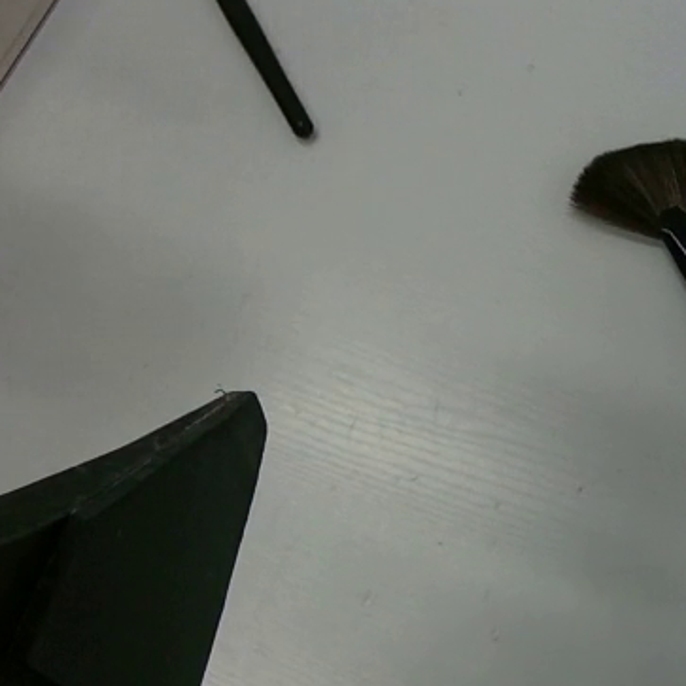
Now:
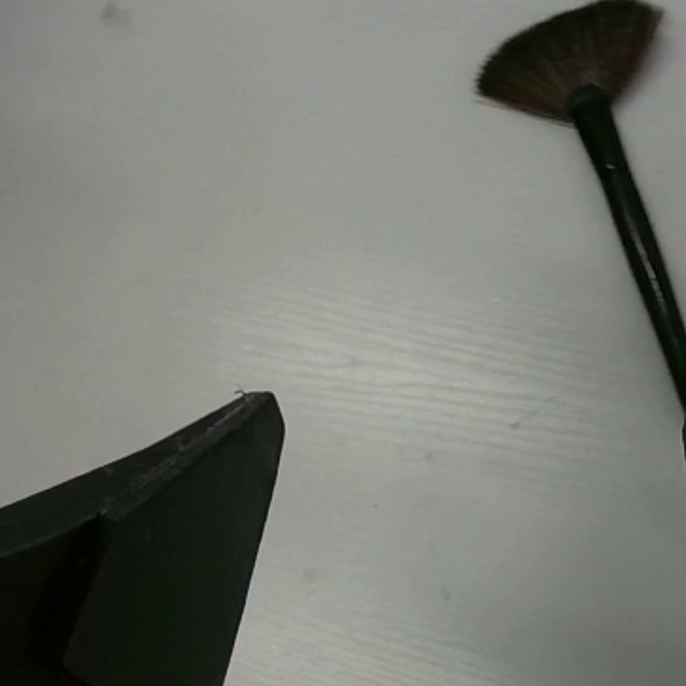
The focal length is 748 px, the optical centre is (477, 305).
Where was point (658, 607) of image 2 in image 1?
out of view
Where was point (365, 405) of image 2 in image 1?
[443, 445]
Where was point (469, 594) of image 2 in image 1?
[516, 637]
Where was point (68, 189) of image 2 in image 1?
[191, 199]
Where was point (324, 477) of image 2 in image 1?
[394, 505]
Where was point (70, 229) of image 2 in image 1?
[187, 235]
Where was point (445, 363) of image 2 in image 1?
[521, 419]
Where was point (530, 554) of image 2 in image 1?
[577, 608]
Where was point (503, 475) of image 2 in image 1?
[562, 530]
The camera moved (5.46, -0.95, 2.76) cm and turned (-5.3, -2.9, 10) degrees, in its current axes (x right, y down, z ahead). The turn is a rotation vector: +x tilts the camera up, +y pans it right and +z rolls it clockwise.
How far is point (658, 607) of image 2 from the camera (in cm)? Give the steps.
Same point in image 1: out of view, so can't triangulate
Depth by eye ≈ 27.2 cm
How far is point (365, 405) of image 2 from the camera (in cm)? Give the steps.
Same point in image 1: (443, 445)
Lens distortion: small
Without the rotation = (443, 445) rotated by (5.3, 2.9, -10) degrees = (499, 375)
Shift in x = 499 − 365 = 134 px
Pixels from centre = 499 − 477 = 22 px
Depth = (focal length × move right − pixels from centre × move ahead) ÷ shift = (748 × 5.46 − 22 × 2.76) ÷ 134 = (4084.08 − 60.72) ÷ 134 = 4023.36 ÷ 134 = 30.0 cm
